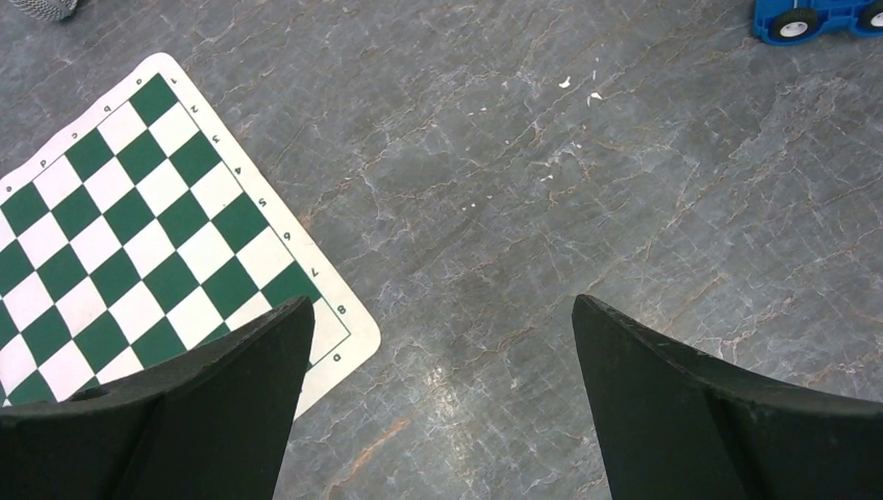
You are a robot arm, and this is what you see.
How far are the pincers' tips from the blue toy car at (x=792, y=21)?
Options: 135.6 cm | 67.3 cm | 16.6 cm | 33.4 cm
33.4 cm
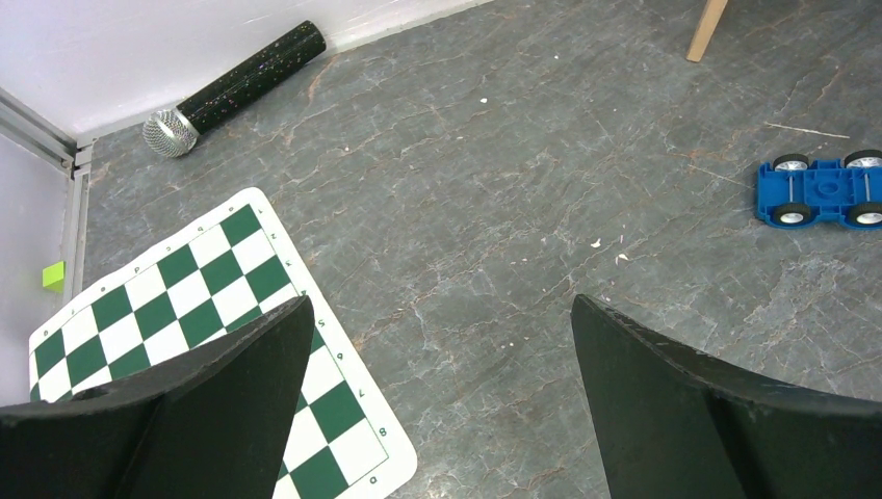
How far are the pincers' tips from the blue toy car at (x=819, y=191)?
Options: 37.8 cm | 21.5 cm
37.8 cm
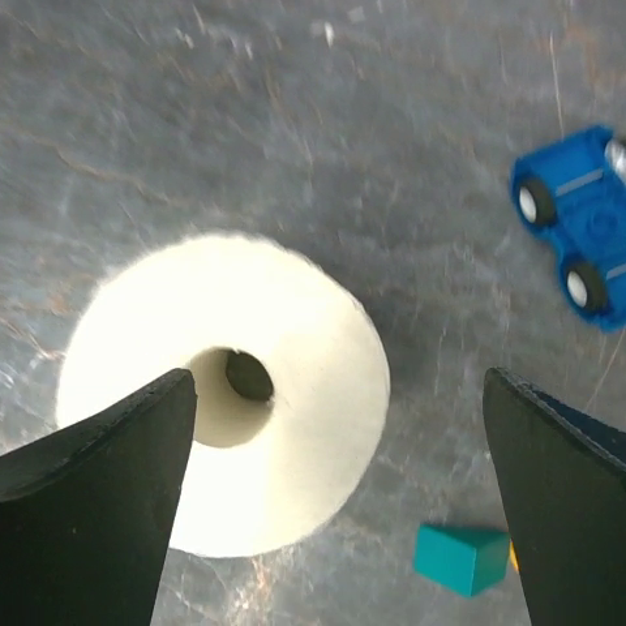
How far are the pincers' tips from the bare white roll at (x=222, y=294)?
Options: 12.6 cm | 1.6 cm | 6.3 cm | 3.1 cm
6.3 cm
